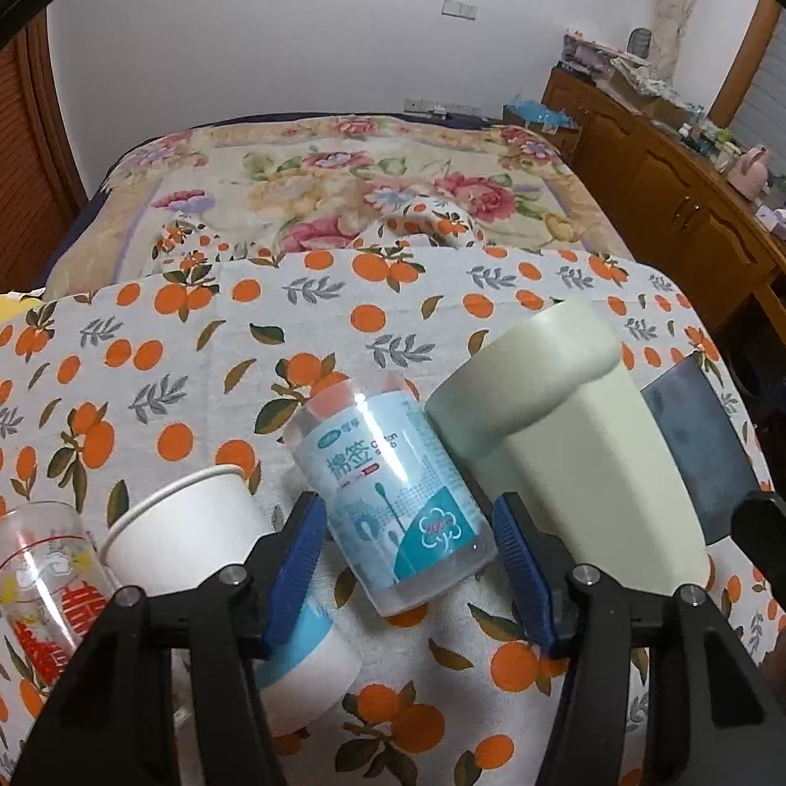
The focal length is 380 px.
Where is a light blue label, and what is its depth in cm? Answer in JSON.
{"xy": [391, 487], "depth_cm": 12.1}
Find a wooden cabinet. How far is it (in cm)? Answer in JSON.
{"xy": [693, 179], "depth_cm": 90.4}
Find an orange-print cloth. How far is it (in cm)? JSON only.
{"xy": [169, 339], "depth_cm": 19.0}
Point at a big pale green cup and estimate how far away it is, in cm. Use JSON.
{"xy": [576, 450], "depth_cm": 11.8}
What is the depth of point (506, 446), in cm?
12.8
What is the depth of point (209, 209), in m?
0.617
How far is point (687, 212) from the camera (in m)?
0.979
